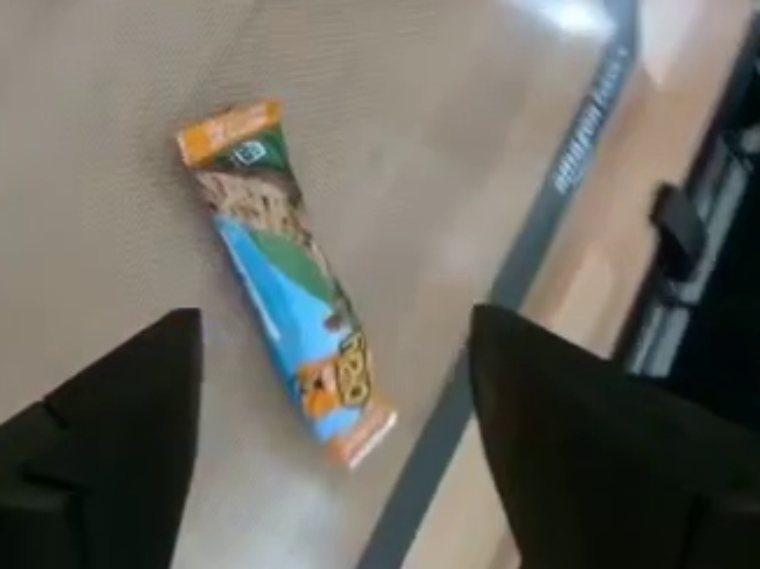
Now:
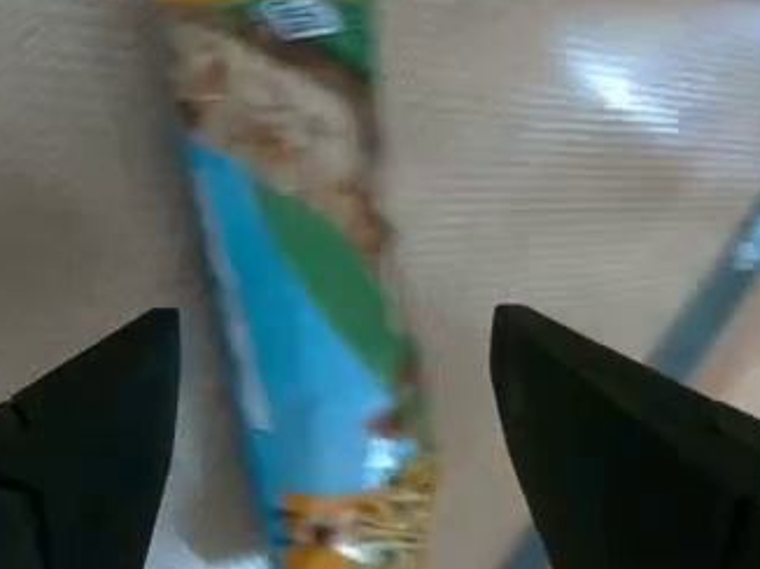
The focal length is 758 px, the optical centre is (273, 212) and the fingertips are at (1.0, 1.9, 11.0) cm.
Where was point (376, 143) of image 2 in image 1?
[297, 197]
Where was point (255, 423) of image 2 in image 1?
[272, 336]
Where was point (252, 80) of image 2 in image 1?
[237, 187]
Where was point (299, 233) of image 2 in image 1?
[273, 246]
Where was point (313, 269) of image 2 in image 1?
[282, 260]
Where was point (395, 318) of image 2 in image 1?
[325, 271]
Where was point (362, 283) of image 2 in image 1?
[307, 260]
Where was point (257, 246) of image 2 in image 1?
[254, 255]
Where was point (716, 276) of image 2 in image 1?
[542, 198]
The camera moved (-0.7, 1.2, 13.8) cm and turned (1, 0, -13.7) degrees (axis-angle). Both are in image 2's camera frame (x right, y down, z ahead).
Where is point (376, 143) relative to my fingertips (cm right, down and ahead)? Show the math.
In image 1: (297, 197)
Lens distortion: small
Corrected for the turn = (297, 197) rotated by (-1, 0, 13.7) degrees = (298, 216)
Shift in x = 298 - 376 = -78 px
Pixels from centre = 298 - 273 = 25 px
Depth = (focal length · move right - pixels from centre · move ahead) / shift = (758 · (-0.7) - 25 · 13.8) / (-78) = (-530.6 - 345) / (-78) = -875.6 / (-78) = 11.2 cm
Right of the camera = (x - centre x) · depth / focal length = (376 - 273) · 11.2 / 758 = 1.5 cm
Down from the camera = (y - centre y) · depth / focal length = (143 - 212) · 11.2 / 758 = -1.0 cm
From the fingertips = (right, down, depth) - fingertips = (1.5, -1.0, 11.2) - (1.0, 1.9, 11.0) = (0.5, -2.9, 0.2) cm
Between the fingers? no
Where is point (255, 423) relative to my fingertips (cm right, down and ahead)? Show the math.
In image 1: (272, 336)
Lens distortion: small
Corrected for the turn = (272, 336) rotated by (-1, 0, 13.7) degrees = (241, 346)
Shift in y = 346 - 423 = -77 px
Pixels from centre = 346 - 212 = 134 px
Depth = (focal length · move down - pixels from centre · move ahead) / shift = (758 · 1.2 - 134 · 13.8) / (-77) = (909.6 - 1849.2) / (-77) = -939.6 / (-77) = 12.2 cm
Right of the camera = (x - centre x) · depth / focal length = (255 - 273) · 12.2 / 758 = -0.3 cm
Down from the camera = (y - centre y) · depth / focal length = (423 - 212) · 12.2 / 758 = 3.4 cm
From the fingertips = (right, down, depth) - fingertips = (-0.3, 3.4, 12.2) - (1.0, 1.9, 11.0) = (-1.3, 1.5, 1.2) cm
Between the fingers? no
